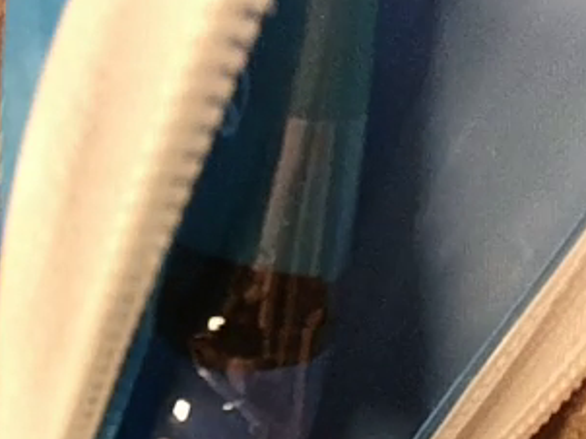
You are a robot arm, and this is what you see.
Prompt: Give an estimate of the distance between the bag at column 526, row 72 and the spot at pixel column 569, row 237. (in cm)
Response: 1.9

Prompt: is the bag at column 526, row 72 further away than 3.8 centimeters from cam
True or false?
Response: True

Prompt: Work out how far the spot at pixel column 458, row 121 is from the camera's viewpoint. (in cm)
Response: 7.8

